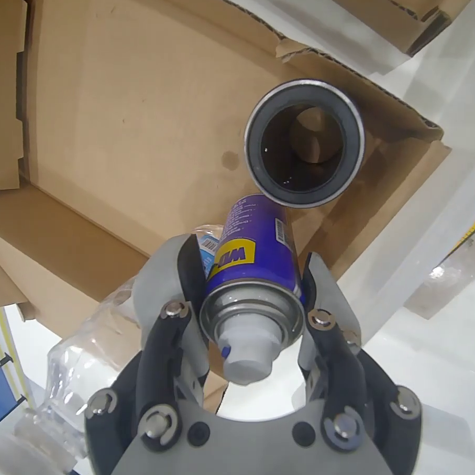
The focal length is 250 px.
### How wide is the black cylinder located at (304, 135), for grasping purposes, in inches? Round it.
2 in

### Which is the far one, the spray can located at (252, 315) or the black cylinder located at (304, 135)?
The black cylinder

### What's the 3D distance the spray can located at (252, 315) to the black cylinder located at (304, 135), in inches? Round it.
5 in

